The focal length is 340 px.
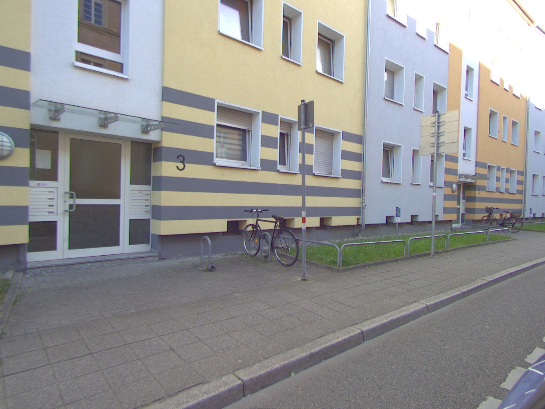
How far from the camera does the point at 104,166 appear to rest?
26.5 feet

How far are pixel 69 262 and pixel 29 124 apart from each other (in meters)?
2.22

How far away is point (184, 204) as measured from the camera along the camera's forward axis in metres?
6.82

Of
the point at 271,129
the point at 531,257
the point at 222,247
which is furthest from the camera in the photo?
the point at 531,257

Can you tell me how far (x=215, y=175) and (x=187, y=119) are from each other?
4.11 feet

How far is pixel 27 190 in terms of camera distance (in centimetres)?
543

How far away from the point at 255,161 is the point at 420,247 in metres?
4.92

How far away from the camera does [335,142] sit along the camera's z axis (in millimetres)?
10347

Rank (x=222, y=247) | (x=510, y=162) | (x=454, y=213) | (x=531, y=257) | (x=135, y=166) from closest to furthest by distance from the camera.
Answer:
(x=135, y=166) < (x=222, y=247) < (x=531, y=257) < (x=454, y=213) < (x=510, y=162)

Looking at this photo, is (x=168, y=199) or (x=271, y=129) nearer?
(x=168, y=199)

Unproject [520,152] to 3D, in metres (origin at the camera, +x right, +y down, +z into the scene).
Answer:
(14.80, -3.01, 20.35)

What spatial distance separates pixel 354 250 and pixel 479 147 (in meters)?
12.6

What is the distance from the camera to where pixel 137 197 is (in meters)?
6.61

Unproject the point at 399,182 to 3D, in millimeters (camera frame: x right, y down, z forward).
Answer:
(4615, -774, 12351)

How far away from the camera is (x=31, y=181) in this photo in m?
5.43

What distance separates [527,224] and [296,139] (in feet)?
52.5

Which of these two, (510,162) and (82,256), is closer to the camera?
(82,256)

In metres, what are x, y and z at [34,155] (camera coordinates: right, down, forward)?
(-3.91, -0.76, 5.48)

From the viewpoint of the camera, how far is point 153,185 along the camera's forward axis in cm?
679

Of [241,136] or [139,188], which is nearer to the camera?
[139,188]

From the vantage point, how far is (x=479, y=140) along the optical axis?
1664cm

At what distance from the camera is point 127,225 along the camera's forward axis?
256 inches

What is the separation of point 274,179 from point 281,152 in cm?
125
